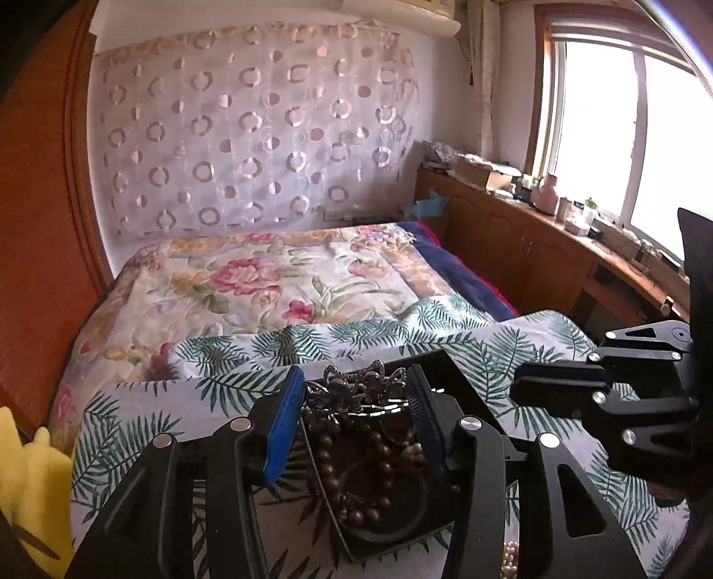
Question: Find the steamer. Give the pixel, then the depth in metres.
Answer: This photo doesn't show any steamer.

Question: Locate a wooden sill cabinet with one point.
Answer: (534, 249)

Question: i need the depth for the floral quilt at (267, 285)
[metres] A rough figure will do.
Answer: Close to 0.88 m.

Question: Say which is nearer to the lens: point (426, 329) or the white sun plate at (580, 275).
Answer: I don't see a white sun plate.

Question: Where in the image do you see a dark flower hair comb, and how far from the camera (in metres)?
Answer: (352, 385), 0.20 m

